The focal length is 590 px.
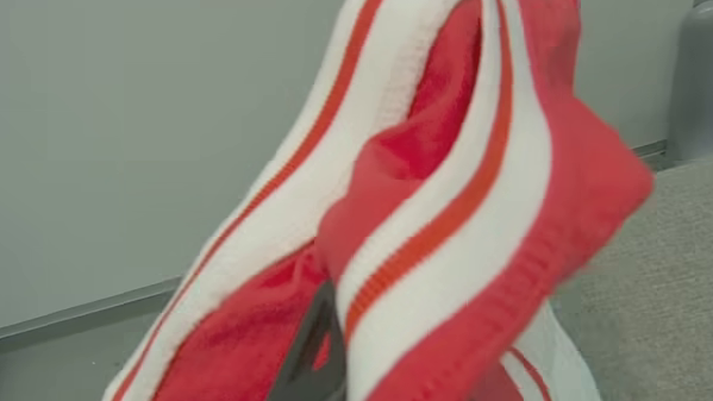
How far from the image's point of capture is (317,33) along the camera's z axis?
1.596 feet

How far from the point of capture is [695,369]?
20.2 cm

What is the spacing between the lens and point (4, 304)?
2.427 feet

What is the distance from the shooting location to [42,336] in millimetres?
791

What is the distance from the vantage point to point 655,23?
495 millimetres

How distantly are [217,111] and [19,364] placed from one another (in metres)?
0.542

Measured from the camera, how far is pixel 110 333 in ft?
2.548

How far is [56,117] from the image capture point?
535 millimetres

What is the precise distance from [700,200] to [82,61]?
0.464 m

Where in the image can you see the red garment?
[424,214]

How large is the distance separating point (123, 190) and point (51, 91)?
0.417ft

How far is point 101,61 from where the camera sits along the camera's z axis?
0.496 metres

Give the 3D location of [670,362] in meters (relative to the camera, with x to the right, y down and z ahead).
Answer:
(0.115, 0.059, 0.207)

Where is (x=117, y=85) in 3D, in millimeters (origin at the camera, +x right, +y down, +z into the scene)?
(-208, -100, 514)

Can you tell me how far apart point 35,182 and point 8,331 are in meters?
0.317
